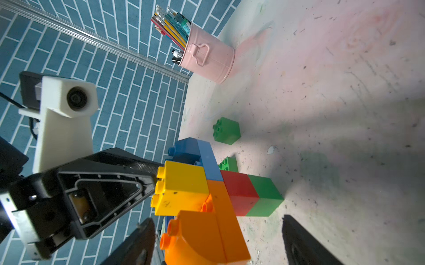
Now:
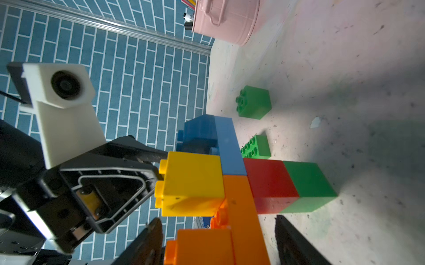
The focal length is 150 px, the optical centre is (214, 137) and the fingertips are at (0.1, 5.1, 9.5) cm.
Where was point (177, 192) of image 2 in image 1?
[175, 187]
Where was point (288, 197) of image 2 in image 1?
[252, 197]
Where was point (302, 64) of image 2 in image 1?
[262, 108]
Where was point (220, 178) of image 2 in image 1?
[205, 181]
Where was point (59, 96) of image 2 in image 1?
[70, 107]
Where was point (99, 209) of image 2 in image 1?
[87, 213]
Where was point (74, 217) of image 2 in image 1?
[59, 220]
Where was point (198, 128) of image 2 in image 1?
[185, 146]
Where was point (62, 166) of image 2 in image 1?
[60, 169]
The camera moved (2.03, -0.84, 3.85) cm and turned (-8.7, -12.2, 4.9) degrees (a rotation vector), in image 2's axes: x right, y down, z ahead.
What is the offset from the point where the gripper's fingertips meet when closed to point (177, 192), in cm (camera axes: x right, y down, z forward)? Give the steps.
In image 1: (175, 187)
Lens distortion: small
With the camera's turn undone = (175, 187) rotated by (8.7, 12.2, -4.9) degrees = (212, 163)
Parallax in x = 212 - 177 = 35 px
Pixels from centre = 212 - 214 = -2 px
Depth = (focal length × move right - pixels from centre × move ahead) / parallax = (150 × 2.03 - (-2) × 3.85) / 35 = (304.5 - (-7.7)) / 35 = 312.2 / 35 = 8.9 cm
Right of the camera ≈ -2.2 cm
Down from the camera ≈ 3.0 cm
From the fingertips = (right, down, depth) - fingertips = (-2.2, 3.0, 8.9) - (0.1, 5.1, 9.5) = (-2.3, -2.1, -0.6) cm
Is that point where the fingertips would close? no
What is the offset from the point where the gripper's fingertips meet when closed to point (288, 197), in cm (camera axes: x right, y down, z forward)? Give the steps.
In image 1: (252, 197)
Lens distortion: small, but non-square pixels can throw off triangulation
Depth by eye ≈ 10.8 cm
Right of the camera ≈ 5.3 cm
Down from the camera ≈ 4.0 cm
From the fingertips = (right, down, depth) - fingertips = (5.3, 4.0, 10.8) - (0.1, 5.1, 9.5) = (5.2, -1.1, 1.3) cm
Is that point where the fingertips would close? no
